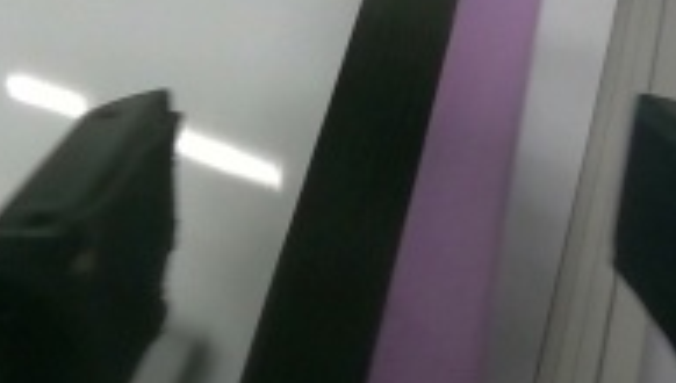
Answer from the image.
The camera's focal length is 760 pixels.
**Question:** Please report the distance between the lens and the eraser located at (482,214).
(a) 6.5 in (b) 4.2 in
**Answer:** b

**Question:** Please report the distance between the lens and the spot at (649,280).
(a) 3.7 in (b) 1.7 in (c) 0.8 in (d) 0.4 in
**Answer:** a

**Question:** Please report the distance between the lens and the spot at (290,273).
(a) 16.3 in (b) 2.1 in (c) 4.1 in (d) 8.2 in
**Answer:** c

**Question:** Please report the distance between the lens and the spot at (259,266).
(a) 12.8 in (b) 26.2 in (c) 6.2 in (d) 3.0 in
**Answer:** c

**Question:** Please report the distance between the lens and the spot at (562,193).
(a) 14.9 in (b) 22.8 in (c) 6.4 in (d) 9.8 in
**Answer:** c

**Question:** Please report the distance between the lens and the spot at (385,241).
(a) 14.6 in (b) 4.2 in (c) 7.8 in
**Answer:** b

